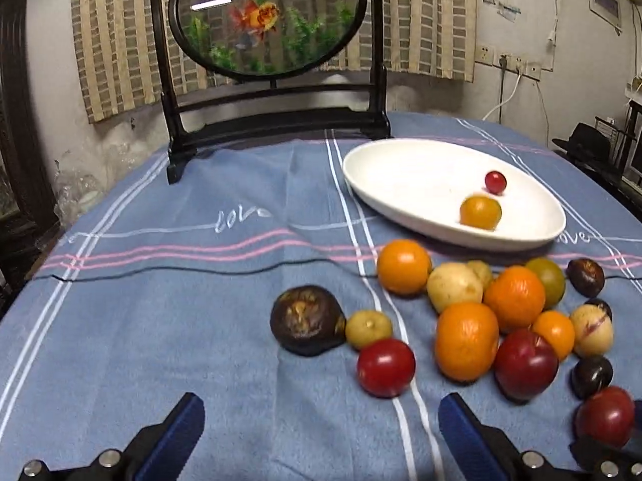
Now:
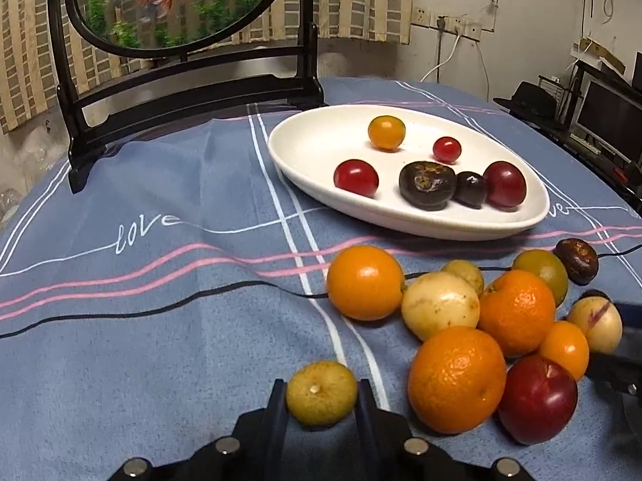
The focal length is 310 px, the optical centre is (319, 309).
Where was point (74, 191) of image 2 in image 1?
[170, 182]
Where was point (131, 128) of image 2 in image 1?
[224, 138]
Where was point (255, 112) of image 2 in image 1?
[331, 137]
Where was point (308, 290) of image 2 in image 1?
[362, 272]
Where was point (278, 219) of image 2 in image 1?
[346, 222]
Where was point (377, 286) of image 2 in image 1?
[410, 268]
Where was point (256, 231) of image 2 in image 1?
[328, 229]
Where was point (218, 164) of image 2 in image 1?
[301, 177]
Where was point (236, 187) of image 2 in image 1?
[315, 196]
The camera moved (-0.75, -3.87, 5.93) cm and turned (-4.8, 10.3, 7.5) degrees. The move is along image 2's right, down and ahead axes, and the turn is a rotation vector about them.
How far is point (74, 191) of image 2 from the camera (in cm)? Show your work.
Same point in image 1: (170, 182)
Lens distortion: too large to triangulate
Depth by eye ~ 26.9 cm
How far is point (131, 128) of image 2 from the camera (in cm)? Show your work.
Same point in image 1: (224, 138)
Lens distortion: too large to triangulate
Depth by eye ~ 31.4 cm
